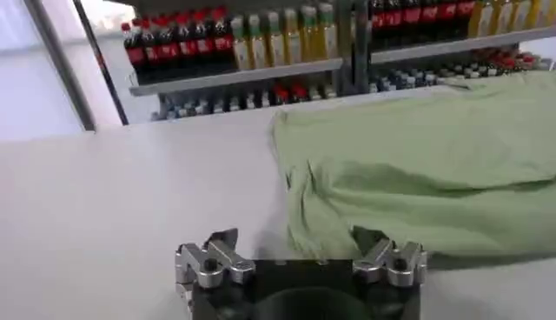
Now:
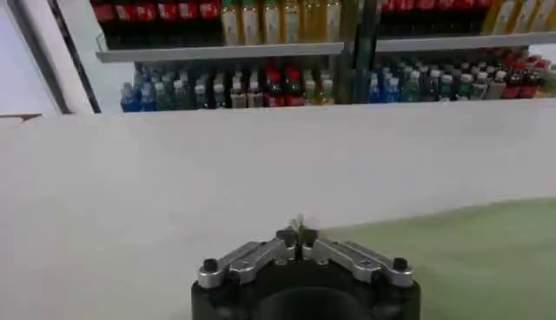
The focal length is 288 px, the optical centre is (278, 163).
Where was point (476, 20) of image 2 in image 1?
[460, 26]
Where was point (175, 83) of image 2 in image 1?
[196, 109]
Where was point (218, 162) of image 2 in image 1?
[246, 141]
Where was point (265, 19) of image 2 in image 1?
[271, 46]
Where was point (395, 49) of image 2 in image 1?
[389, 59]
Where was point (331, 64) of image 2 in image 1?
[333, 80]
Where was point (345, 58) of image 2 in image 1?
[345, 72]
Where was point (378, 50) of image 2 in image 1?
[373, 61]
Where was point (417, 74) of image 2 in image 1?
[413, 79]
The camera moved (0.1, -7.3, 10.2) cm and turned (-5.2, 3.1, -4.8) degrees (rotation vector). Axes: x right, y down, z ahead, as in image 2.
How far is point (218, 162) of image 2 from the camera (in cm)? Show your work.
In image 1: (246, 141)
Lens distortion: small
With the camera's turn undone = (246, 141) rotated by (5.2, -3.1, 4.8) degrees = (233, 111)
Parallax in y = 111 - 162 = -51 px
Pixels from centre = 111 - 163 = -52 px
Depth = (focal length · move down - pixels from centre · move ahead) / parallax = (288 · (-7.3) - (-52) · 10.2) / (-51) = (-2102.4 - (-530.4)) / (-51) = -1572 / (-51) = 30.8 cm
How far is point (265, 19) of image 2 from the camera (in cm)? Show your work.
In image 1: (271, 46)
Lens distortion: small
With the camera's turn undone = (271, 46) rotated by (5.2, -3.1, 4.8) degrees = (266, 13)
Parallax in y = 13 - 19 = -6 px, too small to triangulate
Depth ≈ 100.6 cm
